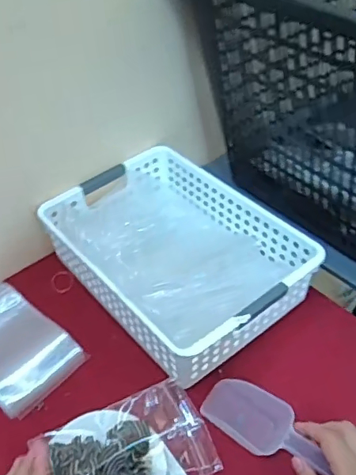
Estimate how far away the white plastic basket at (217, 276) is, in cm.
63.1
